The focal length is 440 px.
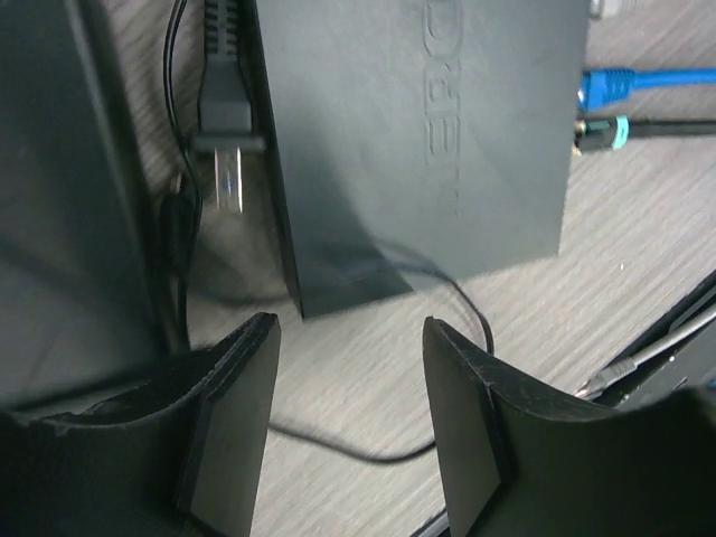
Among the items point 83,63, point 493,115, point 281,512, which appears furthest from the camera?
point 281,512

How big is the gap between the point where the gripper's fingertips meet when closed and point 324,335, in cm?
2.8

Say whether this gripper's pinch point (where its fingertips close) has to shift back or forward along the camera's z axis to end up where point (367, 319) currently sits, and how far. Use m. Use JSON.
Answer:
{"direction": "forward", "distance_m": 0.029}

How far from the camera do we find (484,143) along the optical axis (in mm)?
136

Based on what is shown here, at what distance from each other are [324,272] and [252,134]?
4.5cm

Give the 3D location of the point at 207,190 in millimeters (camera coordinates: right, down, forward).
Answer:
(-47, -25, 136)

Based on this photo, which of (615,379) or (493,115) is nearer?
(493,115)

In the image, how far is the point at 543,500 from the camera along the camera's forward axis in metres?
0.061

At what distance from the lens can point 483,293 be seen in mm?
196

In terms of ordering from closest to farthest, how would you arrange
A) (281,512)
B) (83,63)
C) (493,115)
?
(83,63) < (493,115) < (281,512)

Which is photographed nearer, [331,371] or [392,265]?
[392,265]

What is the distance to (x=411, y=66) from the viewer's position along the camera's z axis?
0.388 feet

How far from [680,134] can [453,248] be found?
130 millimetres

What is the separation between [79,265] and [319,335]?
0.085 m

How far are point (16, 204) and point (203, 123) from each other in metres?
0.056

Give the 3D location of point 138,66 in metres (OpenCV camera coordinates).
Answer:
(-0.059, -0.055, 0.117)

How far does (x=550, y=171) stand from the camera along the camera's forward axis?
149 mm

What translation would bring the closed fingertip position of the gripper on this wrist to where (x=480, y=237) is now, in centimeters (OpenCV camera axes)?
(4.5, -3.0, 0.2)

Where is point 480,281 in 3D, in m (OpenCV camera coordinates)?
(0.053, 0.005, 0.192)

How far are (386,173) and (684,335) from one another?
25.0 centimetres

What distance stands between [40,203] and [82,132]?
0.075ft

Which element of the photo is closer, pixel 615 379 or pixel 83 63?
pixel 83 63

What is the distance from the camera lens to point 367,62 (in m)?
0.114

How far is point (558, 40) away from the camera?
0.426 feet

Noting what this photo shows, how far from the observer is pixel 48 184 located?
118mm

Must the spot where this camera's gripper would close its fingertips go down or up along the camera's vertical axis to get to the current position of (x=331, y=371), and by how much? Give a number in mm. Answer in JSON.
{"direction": "down", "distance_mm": 24}

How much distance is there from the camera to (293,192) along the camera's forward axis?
0.121m
